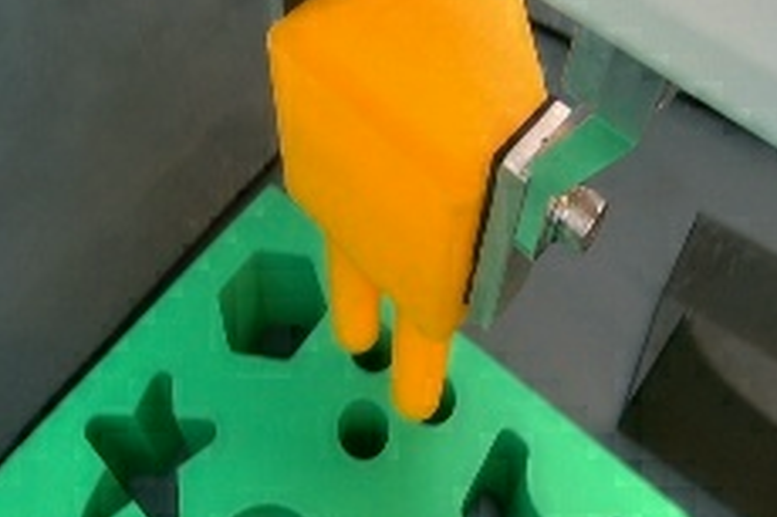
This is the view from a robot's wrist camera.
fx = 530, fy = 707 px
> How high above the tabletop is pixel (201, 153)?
roughly 33 millimetres
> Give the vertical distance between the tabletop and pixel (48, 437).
roughly 44 millimetres
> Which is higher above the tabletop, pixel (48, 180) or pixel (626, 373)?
pixel (48, 180)
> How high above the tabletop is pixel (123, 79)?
roughly 81 millimetres
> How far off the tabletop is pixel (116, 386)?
roughly 44 millimetres
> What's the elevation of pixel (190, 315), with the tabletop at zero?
roughly 44 millimetres
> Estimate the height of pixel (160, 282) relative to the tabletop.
roughly 0 millimetres
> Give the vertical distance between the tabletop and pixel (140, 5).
roughly 99 millimetres
